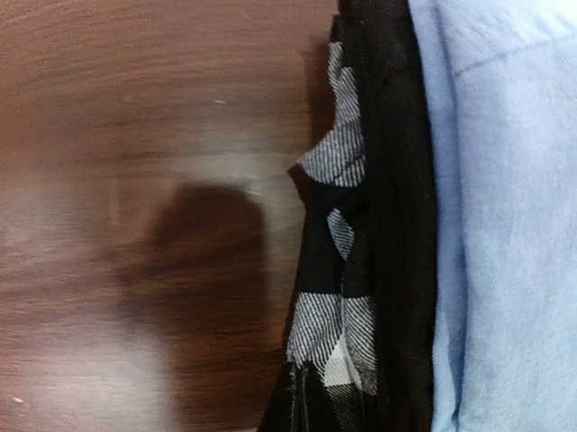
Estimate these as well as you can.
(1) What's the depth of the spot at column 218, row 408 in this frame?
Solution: 9.5 cm
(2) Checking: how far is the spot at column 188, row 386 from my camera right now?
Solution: 9.3 cm
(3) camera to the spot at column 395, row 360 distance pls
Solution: 6.9 cm
